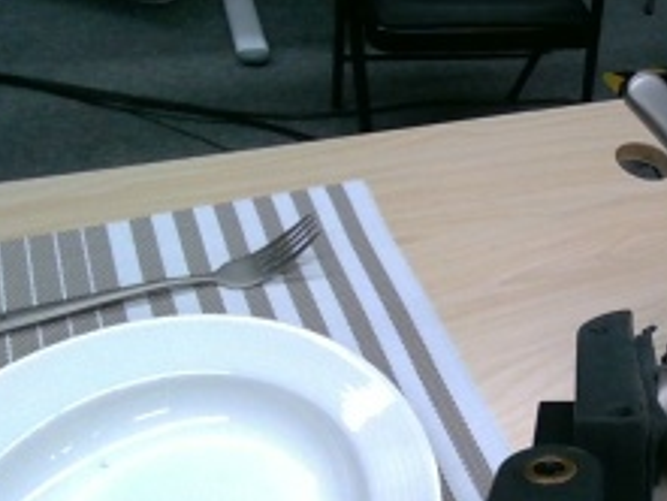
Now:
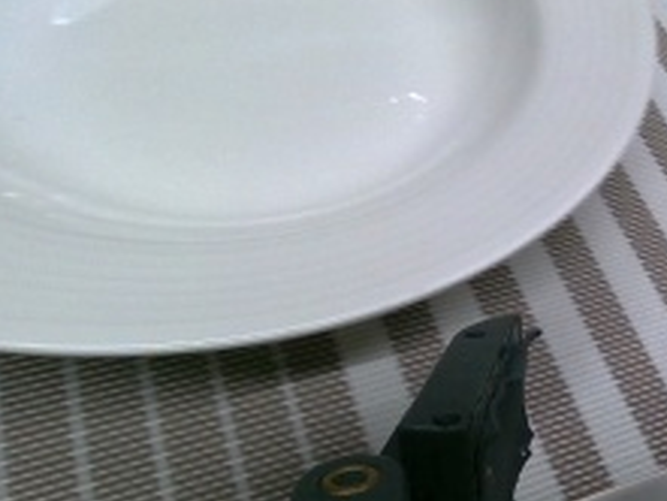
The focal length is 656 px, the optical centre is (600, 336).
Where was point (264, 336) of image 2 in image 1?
out of view
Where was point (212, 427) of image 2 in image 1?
out of view
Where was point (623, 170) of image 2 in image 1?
out of view
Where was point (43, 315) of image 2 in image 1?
out of view
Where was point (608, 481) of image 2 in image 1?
out of view
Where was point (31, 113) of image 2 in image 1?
out of view
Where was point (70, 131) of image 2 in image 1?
out of view
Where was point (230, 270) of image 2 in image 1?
out of view
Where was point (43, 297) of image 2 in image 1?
out of view
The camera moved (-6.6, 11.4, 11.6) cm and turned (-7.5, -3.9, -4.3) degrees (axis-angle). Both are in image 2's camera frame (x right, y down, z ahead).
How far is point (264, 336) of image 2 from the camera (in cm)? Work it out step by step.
Same point in image 1: out of view, so can't triangulate
Depth ≈ 10.7 cm
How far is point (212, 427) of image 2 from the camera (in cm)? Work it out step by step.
Same point in image 1: out of view, so can't triangulate
Depth ≈ 13.3 cm
